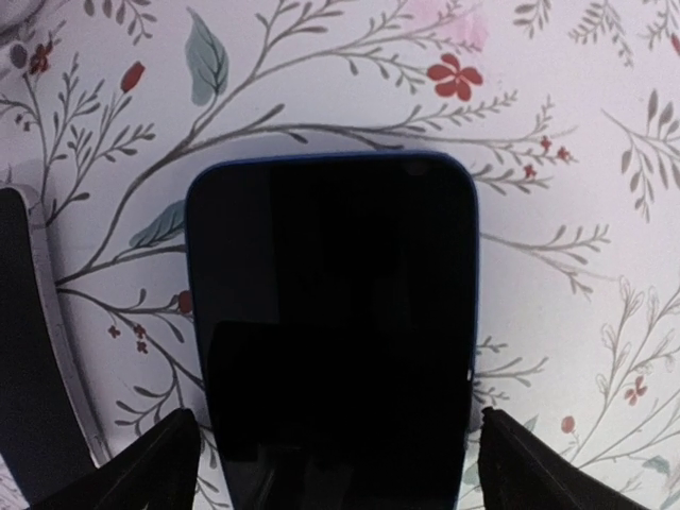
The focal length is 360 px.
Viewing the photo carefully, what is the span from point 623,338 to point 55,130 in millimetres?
200

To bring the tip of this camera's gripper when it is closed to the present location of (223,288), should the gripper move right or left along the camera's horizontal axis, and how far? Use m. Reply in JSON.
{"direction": "left", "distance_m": 0.028}

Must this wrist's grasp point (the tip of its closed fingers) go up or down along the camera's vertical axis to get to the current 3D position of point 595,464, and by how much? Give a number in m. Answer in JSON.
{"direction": "down", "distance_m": 0.032}

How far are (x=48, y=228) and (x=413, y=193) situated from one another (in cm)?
11.1

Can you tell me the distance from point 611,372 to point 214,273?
0.13 meters

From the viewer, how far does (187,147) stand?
89mm

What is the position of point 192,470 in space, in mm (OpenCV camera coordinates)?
(-42, 64, 87)

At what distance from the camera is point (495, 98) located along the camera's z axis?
87 millimetres

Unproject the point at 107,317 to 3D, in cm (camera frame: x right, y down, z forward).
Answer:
(-6.9, 2.0, 9.4)

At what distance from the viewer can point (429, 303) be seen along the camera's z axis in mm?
84

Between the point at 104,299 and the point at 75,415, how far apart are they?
0.144ft

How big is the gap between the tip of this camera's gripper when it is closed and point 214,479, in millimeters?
48

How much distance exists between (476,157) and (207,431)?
0.365 ft

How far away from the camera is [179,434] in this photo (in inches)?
3.19

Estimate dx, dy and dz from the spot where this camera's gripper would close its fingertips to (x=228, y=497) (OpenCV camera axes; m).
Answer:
(-0.037, 0.033, 0.007)

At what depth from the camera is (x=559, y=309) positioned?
0.305 ft

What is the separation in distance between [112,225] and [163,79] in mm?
45

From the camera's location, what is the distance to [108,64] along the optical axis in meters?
0.09

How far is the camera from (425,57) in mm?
86

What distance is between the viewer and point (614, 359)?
95mm

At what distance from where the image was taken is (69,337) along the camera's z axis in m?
0.09

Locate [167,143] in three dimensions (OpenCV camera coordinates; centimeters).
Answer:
(-4.7, -2.9, 8.9)
